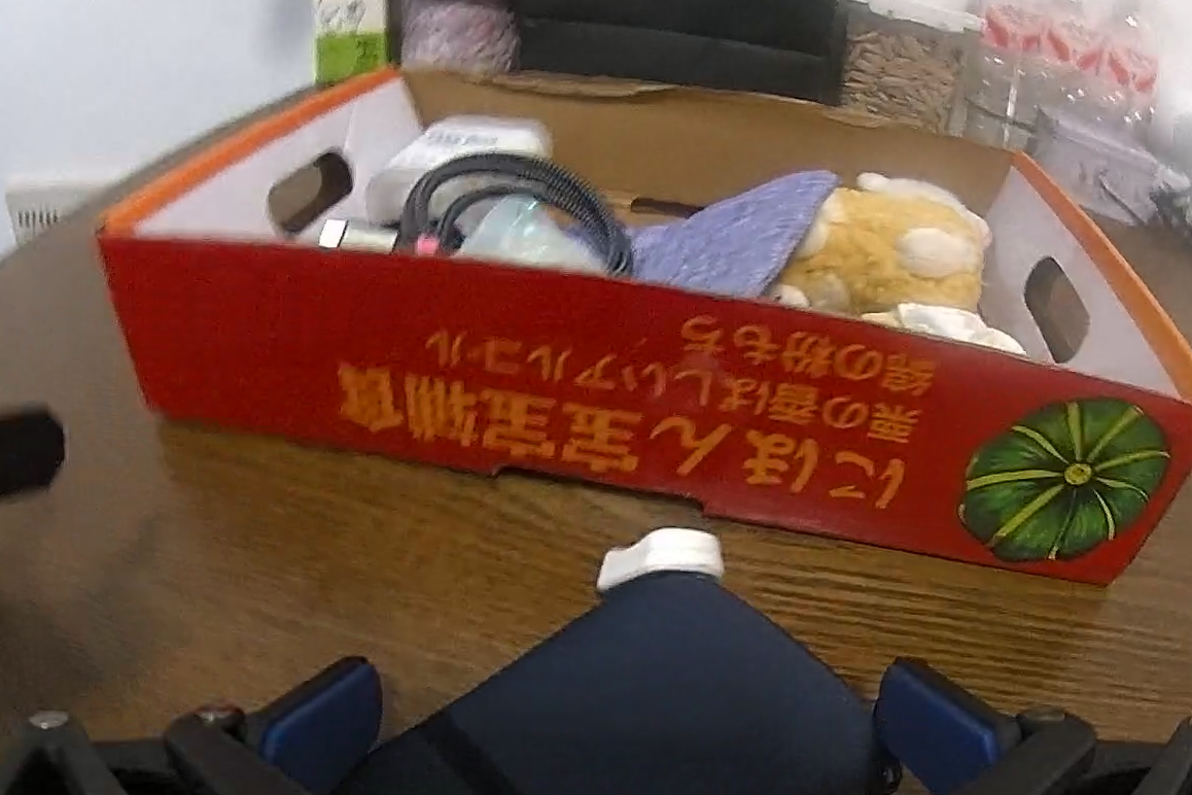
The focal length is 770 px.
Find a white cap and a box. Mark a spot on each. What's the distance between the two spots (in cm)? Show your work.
White cap: at (691, 543), depth ≈ 17.5 cm
Box: at (765, 413), depth ≈ 18.3 cm
Difference in the image plane ≈ 3.6 cm
Depth difference = 18.3 - 17.5 = 0.8 cm
Total distance = √(difference in the image plane² + depth difference²) = √(3.6² + 0.8²) = 3.7 cm
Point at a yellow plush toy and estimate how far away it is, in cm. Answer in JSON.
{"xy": [885, 241], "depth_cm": 25.9}
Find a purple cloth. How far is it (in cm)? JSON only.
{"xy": [742, 241], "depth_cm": 24.7}
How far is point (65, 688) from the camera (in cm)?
15.0
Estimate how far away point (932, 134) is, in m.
0.326
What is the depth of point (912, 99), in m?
0.533
